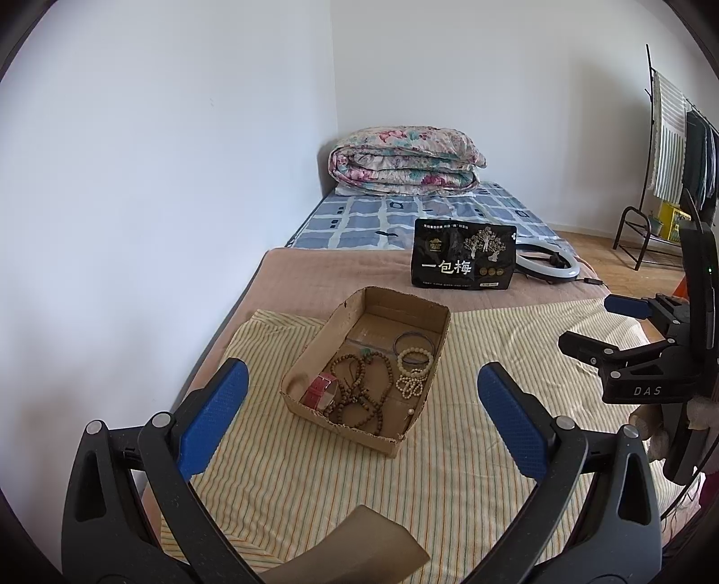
the point at (476, 318) camera distance = 19.8 inches.
the point at (377, 439) depth estimate = 10.6 inches.
3D distance between the point at (188, 361) and the point at (377, 439) = 14.2 inches.
line length the point at (476, 318) to the point at (177, 459) = 20.7 inches.
